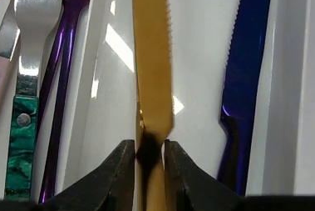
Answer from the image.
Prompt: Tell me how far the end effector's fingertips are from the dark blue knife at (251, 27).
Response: 0.090 m

